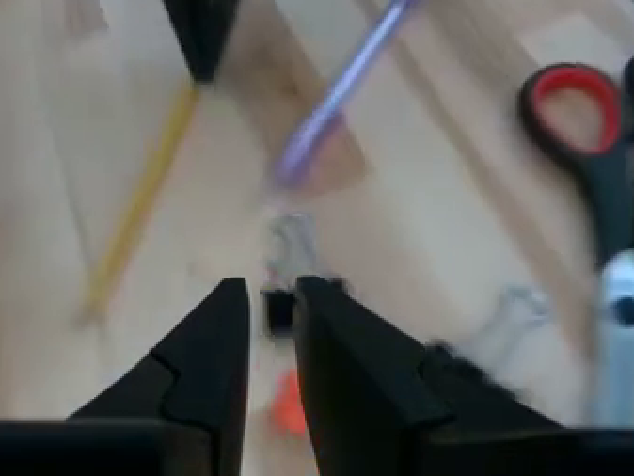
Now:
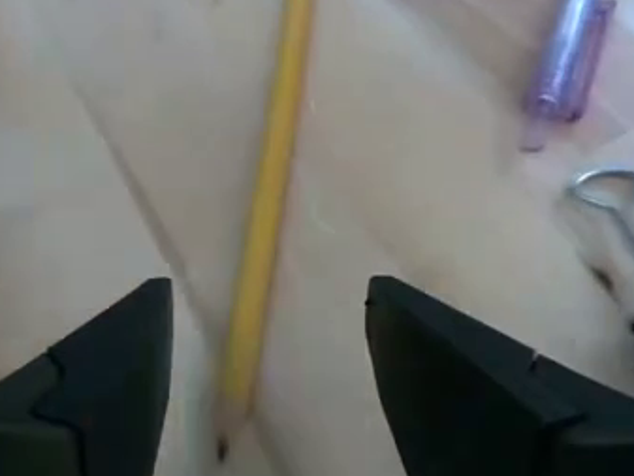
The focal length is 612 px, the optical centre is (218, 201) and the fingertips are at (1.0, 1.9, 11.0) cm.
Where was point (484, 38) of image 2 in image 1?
[272, 129]
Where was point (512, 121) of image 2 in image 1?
[265, 181]
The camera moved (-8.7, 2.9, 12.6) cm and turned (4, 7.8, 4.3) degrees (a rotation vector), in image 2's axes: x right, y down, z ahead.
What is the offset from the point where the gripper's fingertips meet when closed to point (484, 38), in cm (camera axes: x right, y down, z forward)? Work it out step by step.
Same point in image 1: (272, 129)
Lens distortion: small
Without the rotation = (272, 129) rotated by (-4, -7.8, -4.3) degrees = (185, 171)
Disparity in x = 185 − 484 = -299 px
Pixels from centre = 185 − 218 = -33 px
Depth = (focal length × move right − pixels from centre × move ahead) / disparity = (612 × (-8.7) − (-33) × 12.6) / (-299) = (-5324.4 − (-415.8)) / (-299) = -4908.6 / (-299) = 16.4 cm
Right of the camera = (x − centre x) × depth / focal length = (484 − 218) × 16.4 / 612 = 7.1 cm
Down from the camera = (y − centre y) × depth / focal length = (38 − 201) × 16.4 / 612 = -4.4 cm
Offset = (right, down, depth) − fingertips = (7.1, -4.4, 16.4) − (1.0, 1.9, 11.0) = (6.1, -6.3, 5.4) cm
Between the fingers? no
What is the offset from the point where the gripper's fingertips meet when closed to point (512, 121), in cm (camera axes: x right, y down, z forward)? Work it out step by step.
Same point in image 1: (265, 181)
Lens distortion: small
Without the rotation = (265, 181) rotated by (-4, -7.8, -4.3) degrees = (182, 223)
Disparity in x = 182 − 512 = -330 px
Pixels from centre = 182 − 218 = -36 px
Depth = (focal length × move right − pixels from centre × move ahead) / disparity = (612 × (-8.7) − (-36) × 12.6) / (-330) = (-5324.4 − (-453.6)) / (-330) = -4870.8 / (-330) = 14.8 cm
Right of the camera = (x − centre x) × depth / focal length = (512 − 218) × 14.8 / 612 = 7.1 cm
Down from the camera = (y − centre y) × depth / focal length = (121 − 201) × 14.8 / 612 = -1.9 cm
Offset = (right, down, depth) − fingertips = (7.1, -1.9, 14.8) − (1.0, 1.9, 11.0) = (6.1, -3.8, 3.8) cm
Between the fingers? no
